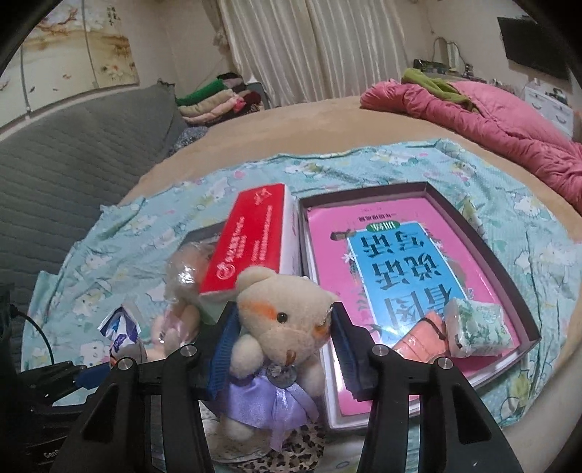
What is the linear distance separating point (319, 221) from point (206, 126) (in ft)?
5.791

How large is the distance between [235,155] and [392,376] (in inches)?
29.86

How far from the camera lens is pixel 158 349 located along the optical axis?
0.646ft

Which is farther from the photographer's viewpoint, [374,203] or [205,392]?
[374,203]

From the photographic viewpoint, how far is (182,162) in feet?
2.787

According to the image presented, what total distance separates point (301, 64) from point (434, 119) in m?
2.176

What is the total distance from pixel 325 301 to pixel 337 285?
0.135 meters

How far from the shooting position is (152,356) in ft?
0.611

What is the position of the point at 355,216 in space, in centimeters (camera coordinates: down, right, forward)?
(-4.8, 10.1, 31.9)

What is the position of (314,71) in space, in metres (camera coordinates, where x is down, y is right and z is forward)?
(-2.117, 0.321, 2.046)

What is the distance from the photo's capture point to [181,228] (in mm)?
430

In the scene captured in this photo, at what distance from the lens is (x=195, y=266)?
201mm

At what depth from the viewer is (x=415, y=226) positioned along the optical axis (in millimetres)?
280

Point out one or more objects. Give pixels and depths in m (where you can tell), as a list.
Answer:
- green cloth (437,82)
- small cream teddy bear (280,313): 0.102 m
- tan bed (309,116): 0.977 m
- bunched pink quilt (491,113)
- big dark box (498,276)

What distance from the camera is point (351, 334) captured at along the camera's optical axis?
8.8 centimetres

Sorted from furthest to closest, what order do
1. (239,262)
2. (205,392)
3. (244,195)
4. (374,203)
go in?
(374,203), (244,195), (239,262), (205,392)

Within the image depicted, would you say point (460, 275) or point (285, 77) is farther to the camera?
point (285, 77)

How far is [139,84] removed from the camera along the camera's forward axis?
3.840ft
